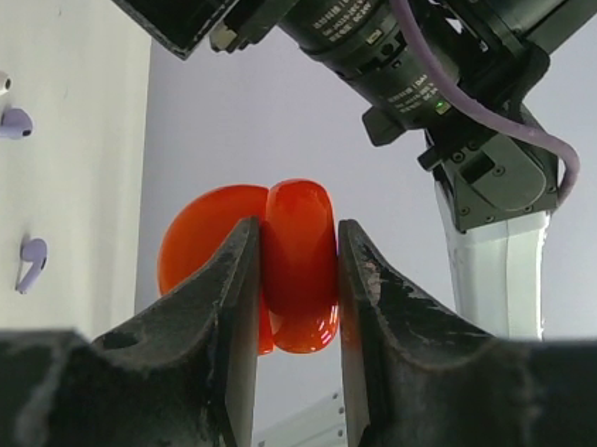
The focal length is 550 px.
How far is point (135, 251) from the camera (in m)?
0.757
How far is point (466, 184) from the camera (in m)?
0.294
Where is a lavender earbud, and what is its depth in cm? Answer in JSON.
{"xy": [33, 253], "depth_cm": 32.7}
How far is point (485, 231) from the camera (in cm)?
31.9
